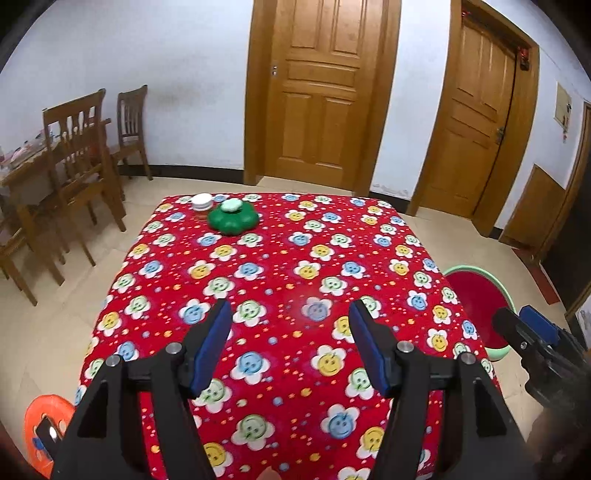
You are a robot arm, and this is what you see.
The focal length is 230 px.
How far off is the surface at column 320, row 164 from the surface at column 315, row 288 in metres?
1.63
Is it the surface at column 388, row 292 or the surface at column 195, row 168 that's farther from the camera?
surface at column 195, row 168
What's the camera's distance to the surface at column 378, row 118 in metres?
1.27
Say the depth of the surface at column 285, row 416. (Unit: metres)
0.18
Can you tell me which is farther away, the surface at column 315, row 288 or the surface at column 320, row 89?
surface at column 320, row 89
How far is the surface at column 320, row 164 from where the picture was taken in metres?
1.77
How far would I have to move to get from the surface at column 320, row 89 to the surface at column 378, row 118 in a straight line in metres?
0.49
